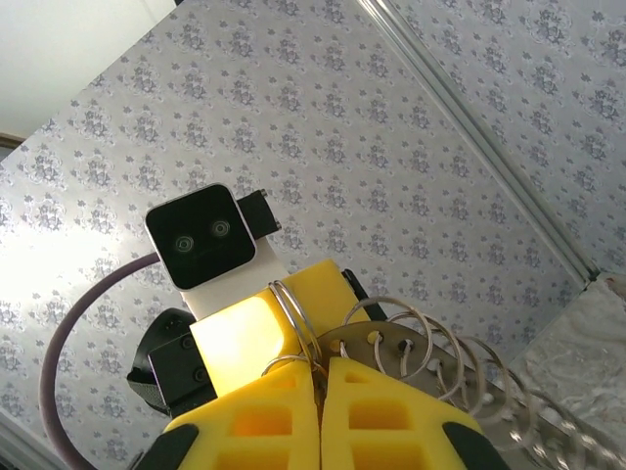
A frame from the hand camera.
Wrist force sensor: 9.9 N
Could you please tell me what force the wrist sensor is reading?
9.9 N
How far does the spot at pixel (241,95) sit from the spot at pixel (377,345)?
Looks like 69.0 cm.
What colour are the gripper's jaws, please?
Yellow
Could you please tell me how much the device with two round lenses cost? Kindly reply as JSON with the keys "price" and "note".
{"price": null, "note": "The price can't be told from the photo."}
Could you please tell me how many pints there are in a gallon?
8 pints
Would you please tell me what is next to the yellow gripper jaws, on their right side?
A spiral-bound object
